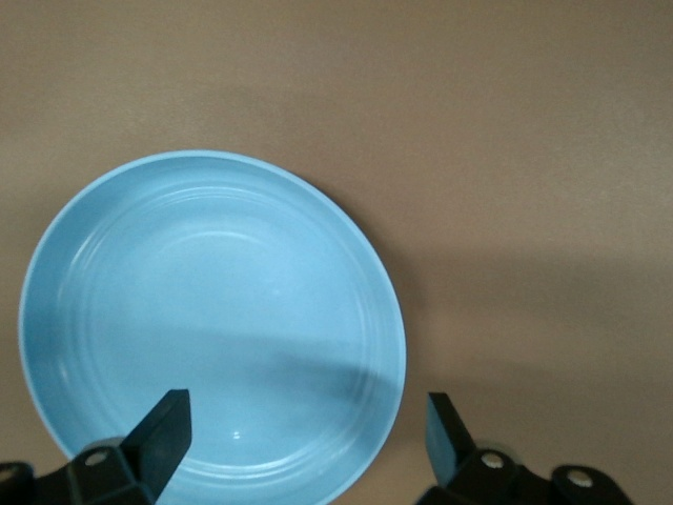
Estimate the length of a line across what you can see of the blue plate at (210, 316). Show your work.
Physical size ≈ 19.5 cm
Edges: (19, 327), (403, 327)
Size in the image = 403 − 19 = 384 px
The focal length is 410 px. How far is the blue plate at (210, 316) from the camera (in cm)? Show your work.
Depth = focal length × physical size ÷ size in the image = 410 × 19.5 ÷ 384 = 20.8 cm
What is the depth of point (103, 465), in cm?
10.3
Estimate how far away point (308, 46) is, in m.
0.203
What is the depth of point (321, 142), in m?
0.208
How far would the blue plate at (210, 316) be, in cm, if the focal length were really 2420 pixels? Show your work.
Depth = focal length × physical size ÷ size in the image = 2420 × 19.5 ÷ 384 = 122.9 cm
